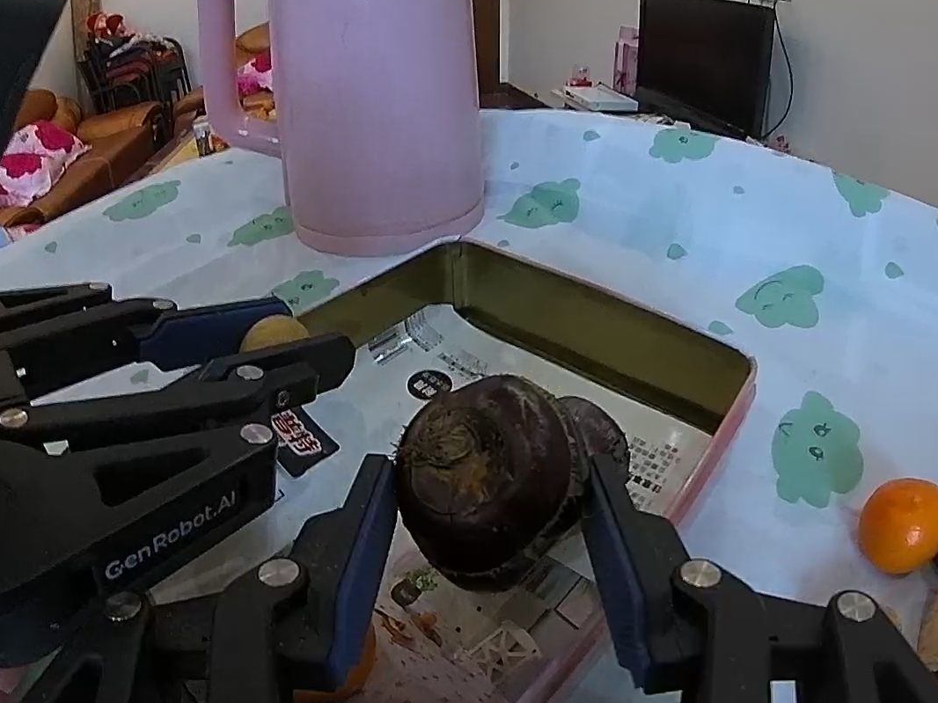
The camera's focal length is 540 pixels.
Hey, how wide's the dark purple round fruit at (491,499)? Approx. 4.1 centimeters
